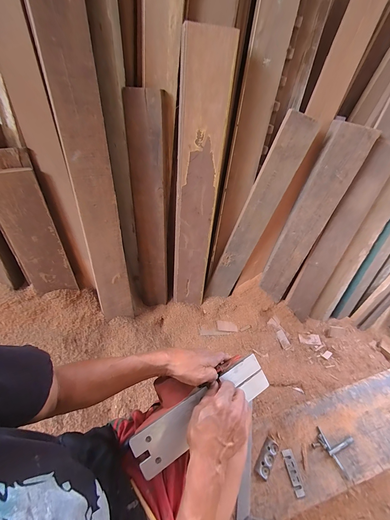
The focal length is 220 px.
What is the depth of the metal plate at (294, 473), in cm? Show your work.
Opposite edges: (285, 449), (301, 498)
True size ≈ 12.3 cm
Apparent size = √((301 − 285)² + (498 − 449)²) = 52 px
Depth = focal length × true size ÷ apparent size = 220 × 12.3 ÷ 52 = 52.0 cm
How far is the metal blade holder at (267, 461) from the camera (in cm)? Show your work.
Opposite edges: (273, 439), (259, 476)
True size ≈ 9.8 cm
Apparent size = √((273 − 259)² + (476 − 439)²) = 40 px
Depth = focal length × true size ÷ apparent size = 220 × 9.8 ÷ 40 = 53.9 cm
